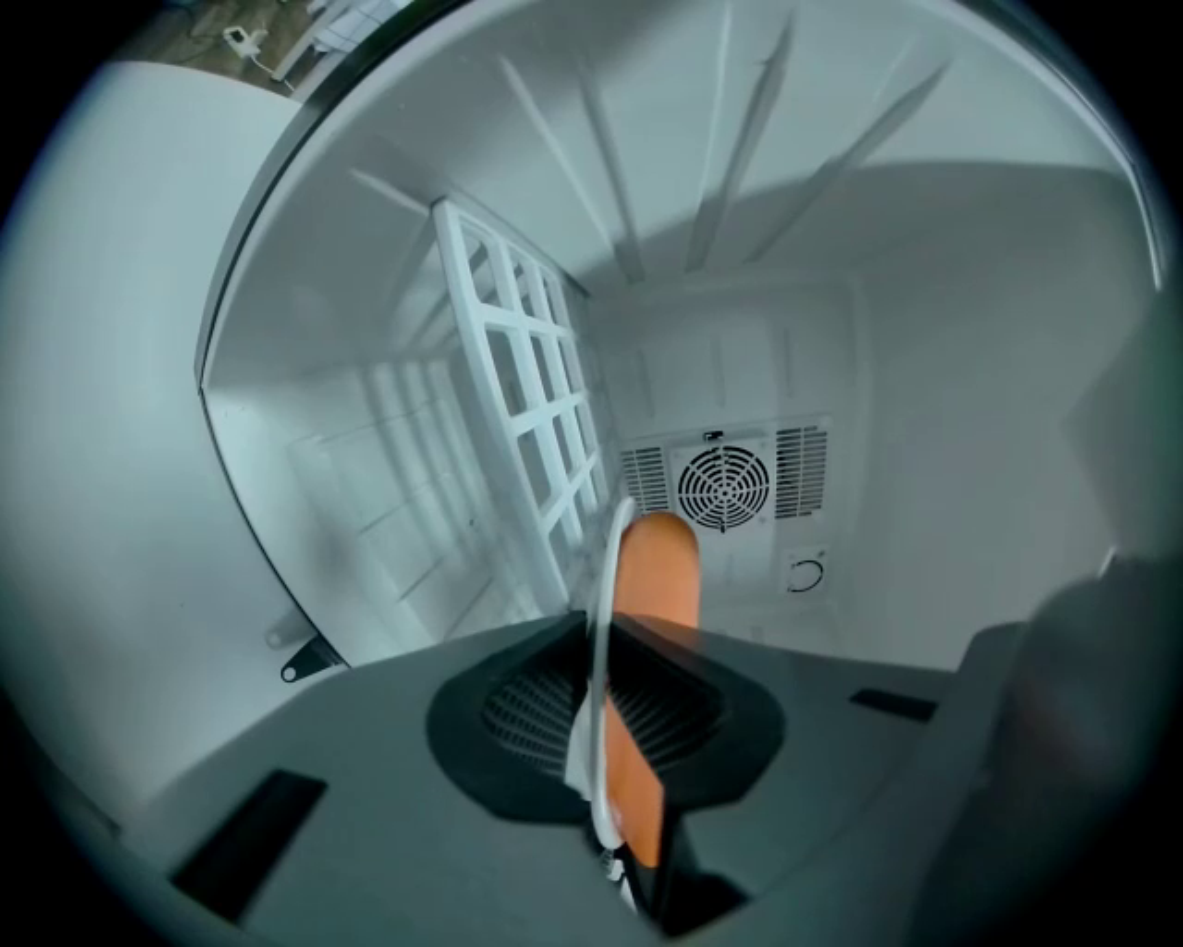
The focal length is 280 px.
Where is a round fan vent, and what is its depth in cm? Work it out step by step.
Location: (725, 481)
Edges: (682, 508), (764, 466)
Span in the image = √((764 − 682)² + (508 − 466)²) = 92 px
Physical span ≈ 8.2 cm
Distance = focal length × physical span ÷ span in the image = 280 × 8.2 ÷ 92 = 25.0 cm
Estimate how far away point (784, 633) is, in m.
0.246
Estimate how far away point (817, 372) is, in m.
0.181
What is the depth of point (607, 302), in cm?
19.4
